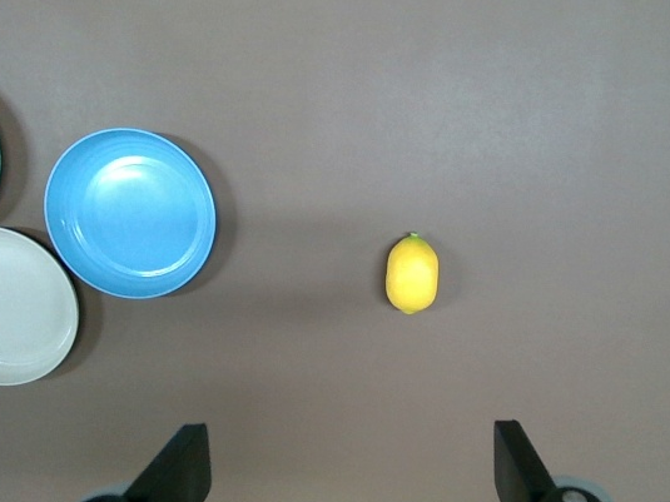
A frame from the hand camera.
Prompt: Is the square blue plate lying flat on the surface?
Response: The blue plate is lying flat, but it's round rather than square.

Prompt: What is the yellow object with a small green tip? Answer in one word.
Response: Lemon

Prompt: how much further does the gripper need to advance to be level with the lemon seen at 411,272
[millimeters]
Response: 360 millimeters

Prompt: I'm aiming for the lemon seen at 411,272: left or right from here?
Response: Right

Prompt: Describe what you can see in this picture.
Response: A blue plate and a partly visible white plate are on the left of a plain grey-brown surface, with a yellow lemon right of centre, the edge of another object at the far left, and your two dark gripper fingers at the bottom.

